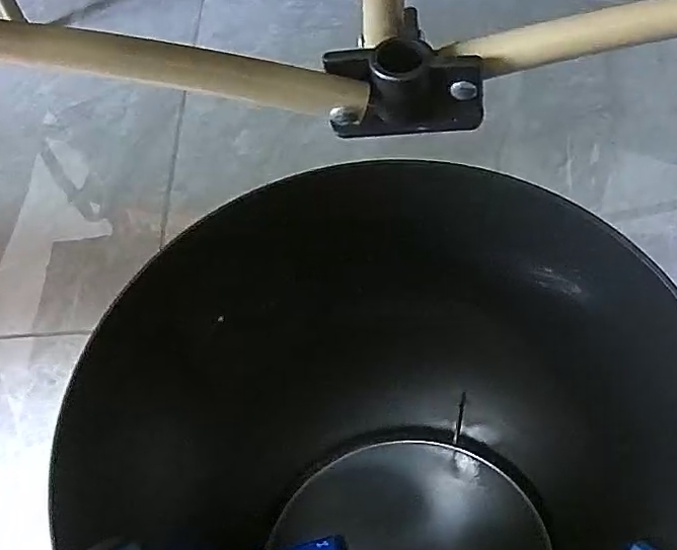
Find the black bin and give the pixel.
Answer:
(392, 393)

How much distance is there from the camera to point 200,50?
0.736ft

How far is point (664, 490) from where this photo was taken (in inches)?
10.18

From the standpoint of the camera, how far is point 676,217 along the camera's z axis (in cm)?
56.7

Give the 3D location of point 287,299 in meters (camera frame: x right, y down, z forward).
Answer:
(-0.021, 0.010, 0.311)

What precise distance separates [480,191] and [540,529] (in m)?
0.273

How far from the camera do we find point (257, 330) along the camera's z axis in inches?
12.41

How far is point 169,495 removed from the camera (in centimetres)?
29.1

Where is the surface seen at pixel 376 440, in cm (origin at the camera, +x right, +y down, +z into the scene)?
(2.4, 10.4, 47.0)

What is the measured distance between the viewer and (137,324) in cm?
25.8

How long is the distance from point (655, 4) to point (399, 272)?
0.151 metres

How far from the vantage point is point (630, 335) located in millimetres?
262

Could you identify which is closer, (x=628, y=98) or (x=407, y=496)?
(x=407, y=496)

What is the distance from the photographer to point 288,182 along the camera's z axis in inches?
10.44

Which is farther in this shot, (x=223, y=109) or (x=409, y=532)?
(x=223, y=109)

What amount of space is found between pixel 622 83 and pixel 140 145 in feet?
1.429

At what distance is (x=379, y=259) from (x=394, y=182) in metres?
0.044
